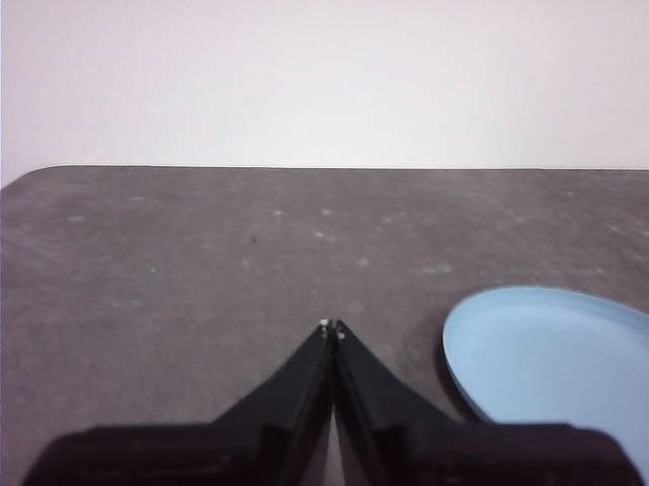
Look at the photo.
When pixel (x=630, y=248) and pixel (x=312, y=370) are compared by camera distance, the farther is pixel (x=630, y=248).
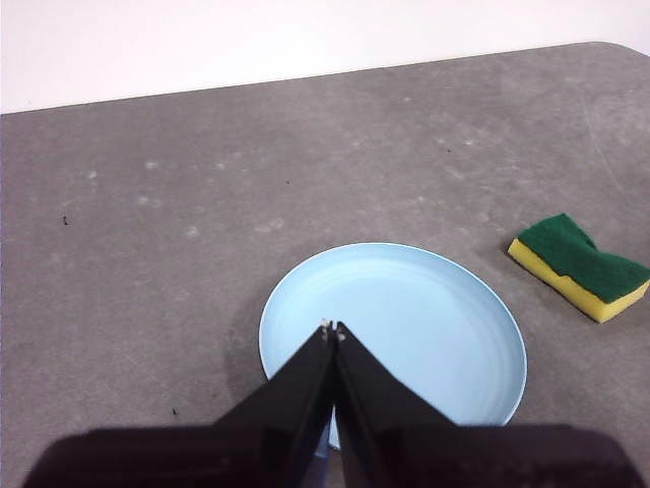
When pixel (x=110, y=330) and pixel (x=318, y=360) are compared by camera distance, the farther is pixel (x=110, y=330).
